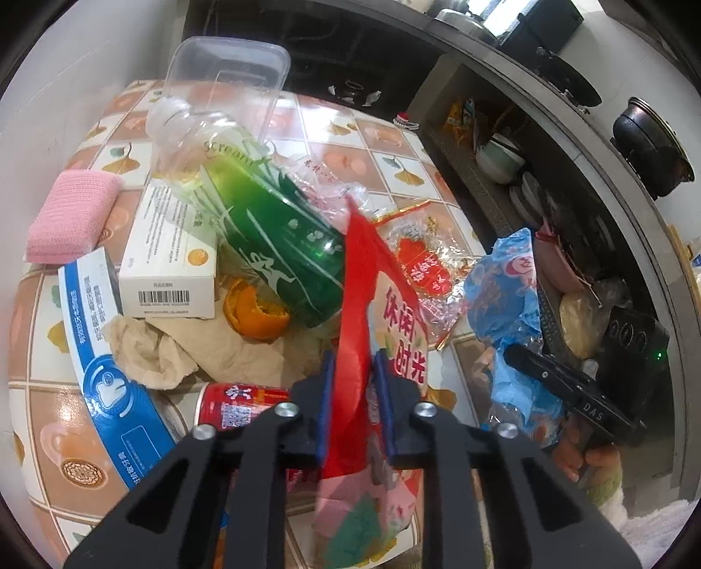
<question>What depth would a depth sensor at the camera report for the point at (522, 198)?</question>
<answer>71.9 centimetres.</answer>
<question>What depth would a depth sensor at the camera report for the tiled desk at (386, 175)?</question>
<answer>33.9 centimetres.</answer>
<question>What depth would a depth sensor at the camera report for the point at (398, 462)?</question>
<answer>6.5 centimetres.</answer>
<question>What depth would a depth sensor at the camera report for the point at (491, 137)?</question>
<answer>71.2 centimetres.</answer>
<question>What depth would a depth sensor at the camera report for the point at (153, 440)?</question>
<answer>9.9 centimetres.</answer>
